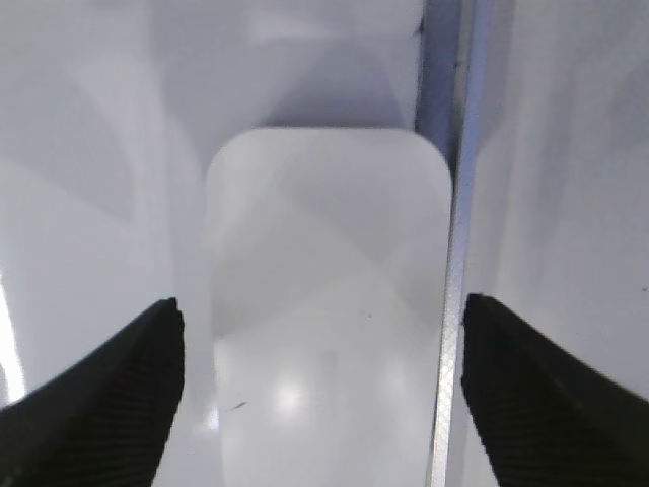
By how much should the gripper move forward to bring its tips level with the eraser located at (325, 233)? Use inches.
0.5

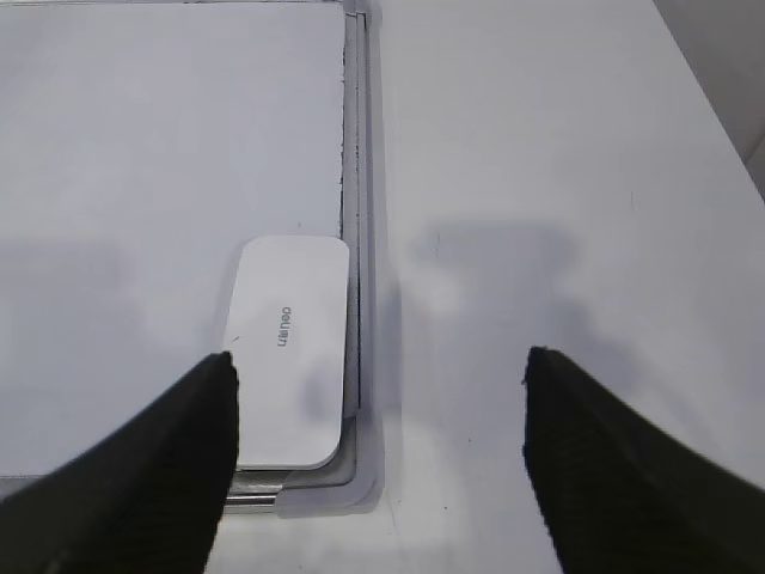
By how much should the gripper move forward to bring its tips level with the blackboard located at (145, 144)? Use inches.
12.8

